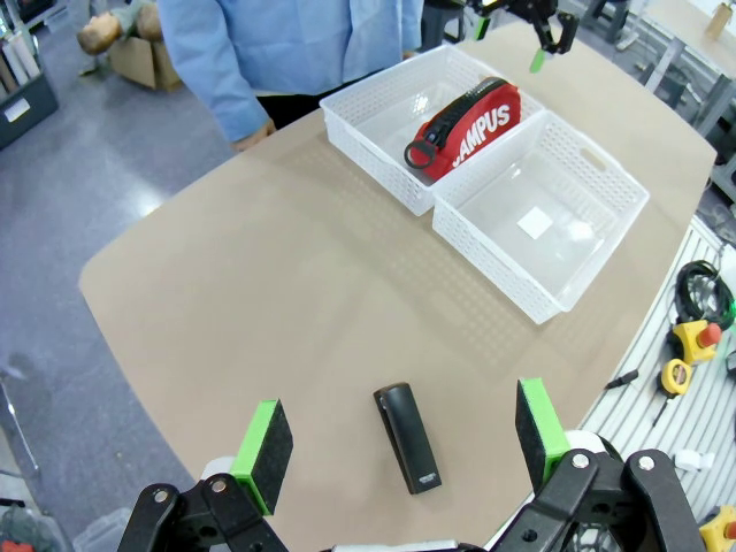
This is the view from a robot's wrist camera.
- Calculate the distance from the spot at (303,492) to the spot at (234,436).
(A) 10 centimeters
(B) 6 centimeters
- (A)
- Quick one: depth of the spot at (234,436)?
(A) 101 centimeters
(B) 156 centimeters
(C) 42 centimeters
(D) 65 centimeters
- (C)
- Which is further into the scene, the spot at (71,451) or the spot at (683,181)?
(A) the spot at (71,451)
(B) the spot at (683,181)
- (A)
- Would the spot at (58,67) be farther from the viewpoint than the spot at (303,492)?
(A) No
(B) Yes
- (B)
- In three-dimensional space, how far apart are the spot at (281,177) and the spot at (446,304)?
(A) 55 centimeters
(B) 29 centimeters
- (B)
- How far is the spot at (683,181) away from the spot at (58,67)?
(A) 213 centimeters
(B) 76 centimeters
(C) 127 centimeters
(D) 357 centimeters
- (D)
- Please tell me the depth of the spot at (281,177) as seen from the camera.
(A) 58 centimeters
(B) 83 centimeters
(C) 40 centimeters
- (A)
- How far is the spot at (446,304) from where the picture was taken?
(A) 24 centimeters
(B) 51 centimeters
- (B)
